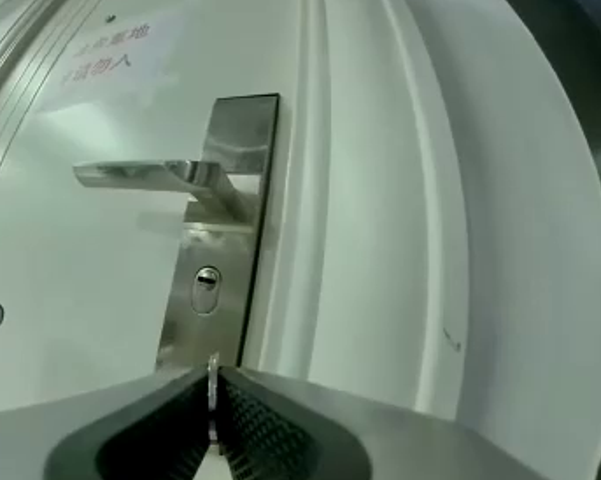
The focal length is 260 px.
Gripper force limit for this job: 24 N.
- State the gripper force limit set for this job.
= 24 N
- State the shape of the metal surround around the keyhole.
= An upright oval
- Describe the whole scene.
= A gripper with dark, textured fingers is at the bottom of the view, holding a thin metal piece that looks like a key. In front of it is a white door with a silver lever handle and a keyhole on a metal plate. A sign with reddish Chinese characters is on the door at the upper left.
- How far is the lock plate at <225, 223> from where the picture was taken (cm)? Number only.
= 21.7
- Tell me if point <244, 331> is farther away than the key at <214, 382>. Reply YES or NO.
= YES
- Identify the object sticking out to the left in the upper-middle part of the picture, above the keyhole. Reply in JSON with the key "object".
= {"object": "door handle"}
